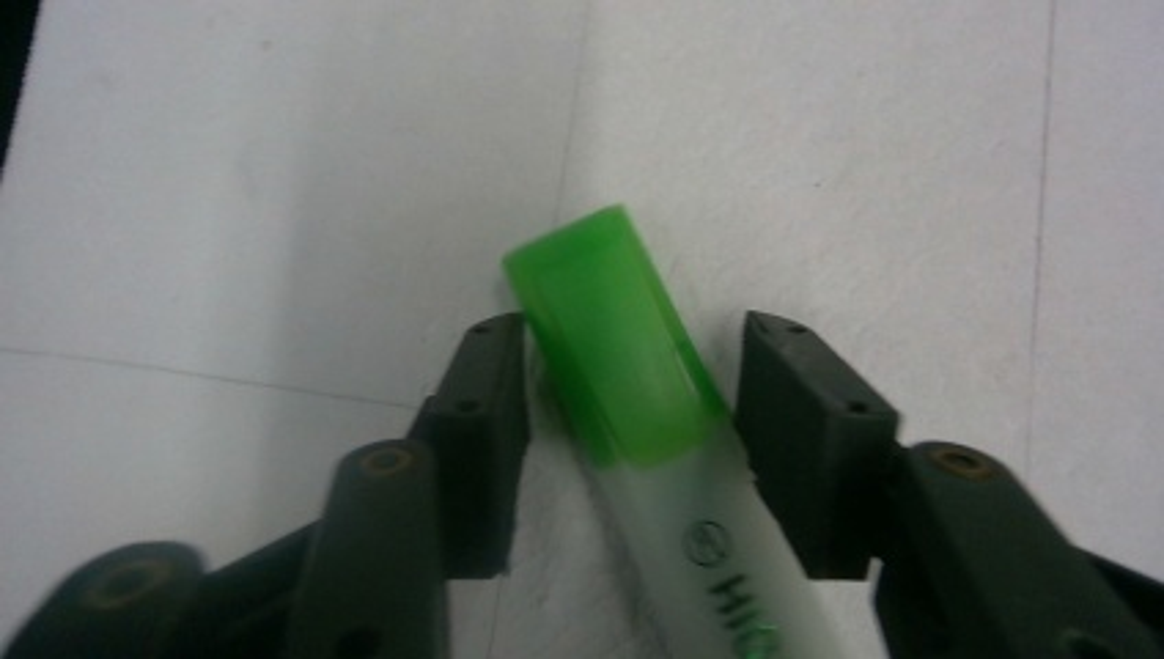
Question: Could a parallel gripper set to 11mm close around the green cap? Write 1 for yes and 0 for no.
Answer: 0

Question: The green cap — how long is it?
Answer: 38mm

